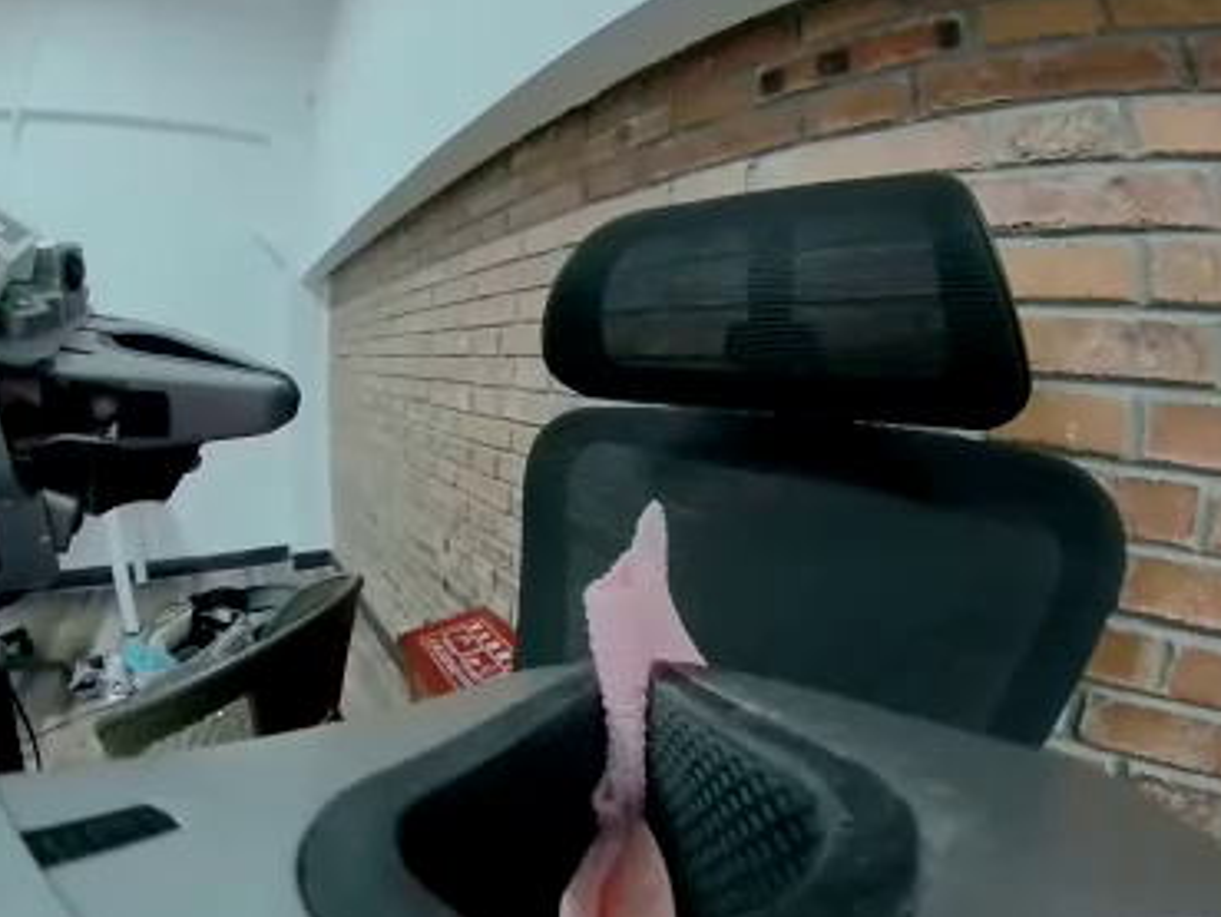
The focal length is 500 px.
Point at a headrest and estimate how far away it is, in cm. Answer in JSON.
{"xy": [832, 299], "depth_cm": 33.3}
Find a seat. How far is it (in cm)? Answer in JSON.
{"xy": [928, 574], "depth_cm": 34.2}
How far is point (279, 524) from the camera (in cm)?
219.8
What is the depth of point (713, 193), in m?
0.602
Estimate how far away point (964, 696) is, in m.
0.300
